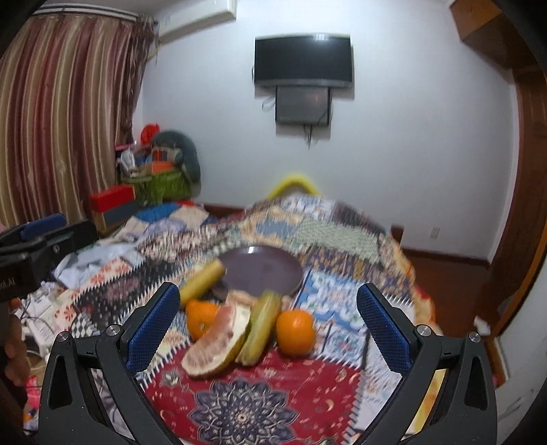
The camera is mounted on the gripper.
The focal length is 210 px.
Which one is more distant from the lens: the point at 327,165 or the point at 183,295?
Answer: point at 327,165
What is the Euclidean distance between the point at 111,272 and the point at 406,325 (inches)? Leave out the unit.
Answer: 22.0
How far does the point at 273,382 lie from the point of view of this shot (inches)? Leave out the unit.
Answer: 8.0
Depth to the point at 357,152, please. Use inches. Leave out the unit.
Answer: 53.5
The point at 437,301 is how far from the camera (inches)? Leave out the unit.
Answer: 40.7
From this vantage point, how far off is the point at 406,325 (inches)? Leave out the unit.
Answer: 2.7
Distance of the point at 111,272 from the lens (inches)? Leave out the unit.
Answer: 16.0
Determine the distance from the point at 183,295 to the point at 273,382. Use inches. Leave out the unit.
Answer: 7.8
